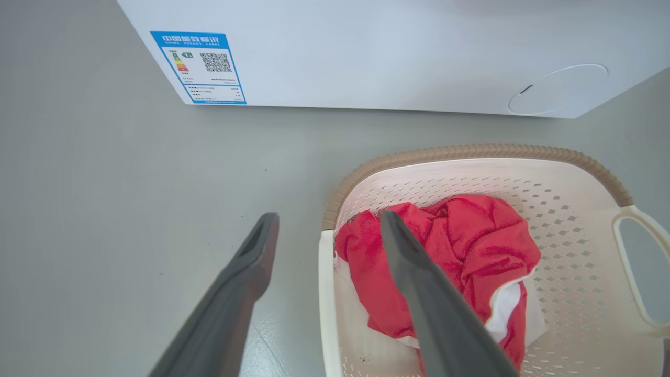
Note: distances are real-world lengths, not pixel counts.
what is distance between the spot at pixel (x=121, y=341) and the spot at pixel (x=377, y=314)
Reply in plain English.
30.3 cm or so.
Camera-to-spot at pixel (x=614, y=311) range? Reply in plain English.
Somewhere near 25.7 cm.
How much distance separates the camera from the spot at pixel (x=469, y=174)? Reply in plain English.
Roughly 28.2 cm from the viewpoint.
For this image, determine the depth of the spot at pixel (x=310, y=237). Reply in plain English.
35.1 cm, roughly.
